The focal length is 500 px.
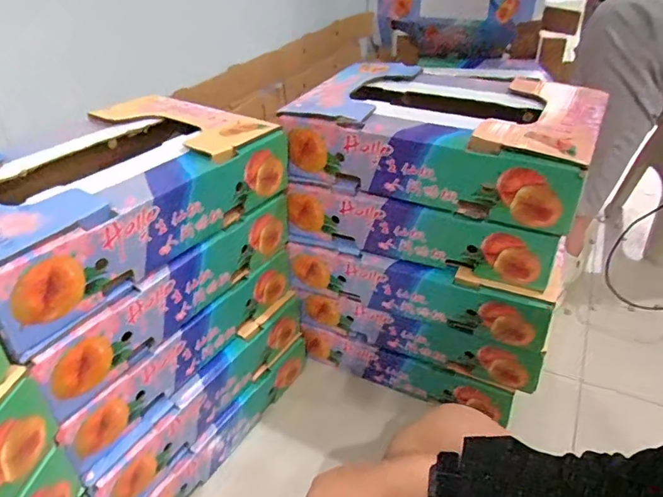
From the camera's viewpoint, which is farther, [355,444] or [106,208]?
[355,444]

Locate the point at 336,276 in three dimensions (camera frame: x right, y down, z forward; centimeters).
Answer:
(0.7, 4.4, 78.0)

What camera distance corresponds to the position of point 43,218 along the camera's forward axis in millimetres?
471

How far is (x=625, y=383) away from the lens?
881mm

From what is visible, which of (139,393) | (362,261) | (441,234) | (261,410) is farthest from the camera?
(261,410)

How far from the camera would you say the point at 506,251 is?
0.64m

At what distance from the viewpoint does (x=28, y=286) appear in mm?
436

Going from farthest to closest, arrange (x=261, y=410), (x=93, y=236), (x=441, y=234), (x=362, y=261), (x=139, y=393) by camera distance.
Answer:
(x=261, y=410) > (x=362, y=261) > (x=441, y=234) > (x=139, y=393) > (x=93, y=236)

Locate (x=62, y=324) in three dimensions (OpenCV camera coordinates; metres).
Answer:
(-0.257, 0.072, 0.477)

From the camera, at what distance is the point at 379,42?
5.444 feet

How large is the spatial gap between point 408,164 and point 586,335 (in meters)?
0.59

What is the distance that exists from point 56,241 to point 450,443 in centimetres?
44.3

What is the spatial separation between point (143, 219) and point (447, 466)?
1.274 ft

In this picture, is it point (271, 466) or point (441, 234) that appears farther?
point (271, 466)

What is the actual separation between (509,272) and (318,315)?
0.35m

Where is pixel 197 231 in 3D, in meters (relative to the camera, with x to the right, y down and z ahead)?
(-0.160, -0.021, 0.600)

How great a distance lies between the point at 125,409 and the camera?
590 mm

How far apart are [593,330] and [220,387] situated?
2.396 feet

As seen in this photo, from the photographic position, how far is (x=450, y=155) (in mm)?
597

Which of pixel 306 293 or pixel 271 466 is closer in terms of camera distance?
pixel 271 466

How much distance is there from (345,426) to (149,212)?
0.50 metres

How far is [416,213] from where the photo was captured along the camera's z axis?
0.67m

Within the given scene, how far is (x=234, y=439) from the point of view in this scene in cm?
77.2
